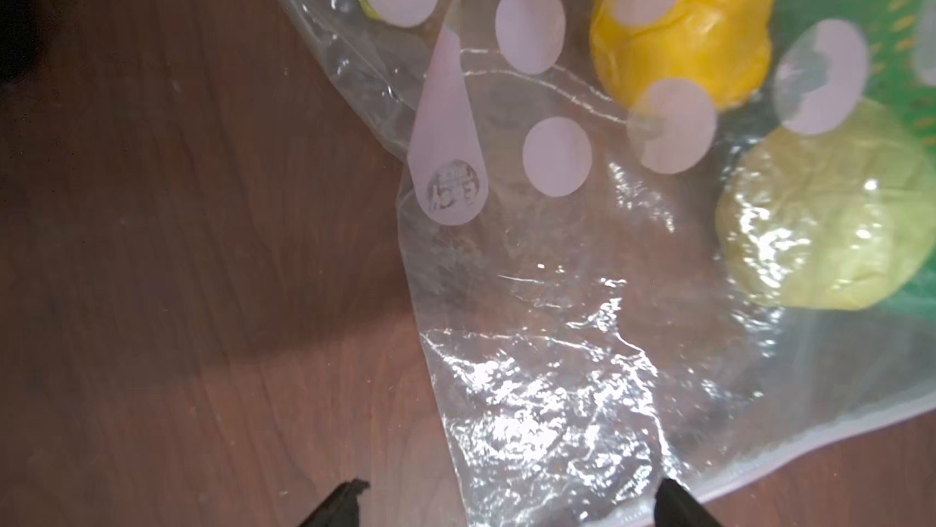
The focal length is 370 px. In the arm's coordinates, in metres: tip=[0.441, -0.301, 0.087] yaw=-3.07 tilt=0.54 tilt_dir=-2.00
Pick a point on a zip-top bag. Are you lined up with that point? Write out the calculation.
Zip-top bag: pixel (549, 343)
Spot straight below the gripper: (468, 408)
Offset right in the image ~ 0.036 m
Offset up in the image ~ 0.024 m
Image right, in the arm's axes = (cos(yaw), sin(yaw)) = (cos(-3.07), sin(-3.07)) = (-0.997, -0.072)
Image up, in the arm's axes = (-sin(yaw), cos(yaw)) = (0.072, -0.997)
Move = offset right * image right + offset up * image up = 0.036 * (-0.997, -0.072) + 0.024 * (0.072, -0.997) = (-0.034, -0.027) m
New position = tip + move = (0.441, -0.301) + (-0.034, -0.027) = (0.407, -0.328) m
Distance to move = sqrt((-0.034)**2 + (-0.027)**2) = 0.043 m
Lined up (within 0.02 m)? 0.043 >= 0.02, so no
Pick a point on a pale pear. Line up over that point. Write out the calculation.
Pale pear: pixel (830, 218)
Spot straight below the gripper: (468, 408)
Offset right in the image ~ 0.114 m
Offset up in the image ~ 0.070 m
Image right, in the arm's axes = (cos(yaw), sin(yaw)) = (cos(-3.07), sin(-3.07)) = (-0.997, -0.072)
Image up, in the arm's axes = (-sin(yaw), cos(yaw)) = (0.072, -0.997)
Move = offset right * image right + offset up * image up = 0.114 * (-0.997, -0.072) + 0.070 * (0.072, -0.997) = (-0.109, -0.078) m
New position = tip + move = (0.441, -0.301) + (-0.109, -0.078) = (0.332, -0.379) m
Distance to move = sqrt((-0.109)**2 + (-0.078)**2) = 0.134 m
Already lined up (within 0.02 m)? 0.134 >= 0.02, so no
